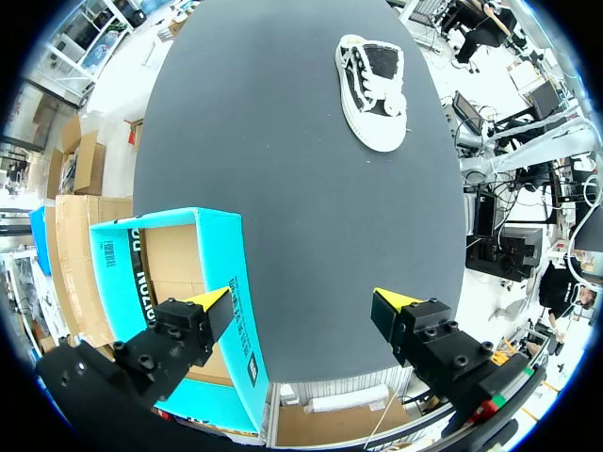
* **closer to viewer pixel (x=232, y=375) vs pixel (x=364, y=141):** pixel (x=232, y=375)
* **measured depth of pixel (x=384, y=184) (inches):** 12.5
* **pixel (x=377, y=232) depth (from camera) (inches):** 12.5
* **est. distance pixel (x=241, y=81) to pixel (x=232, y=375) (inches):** 18.9
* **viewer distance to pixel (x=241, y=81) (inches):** 12.2
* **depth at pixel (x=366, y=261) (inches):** 12.5
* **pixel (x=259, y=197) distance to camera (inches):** 12.3
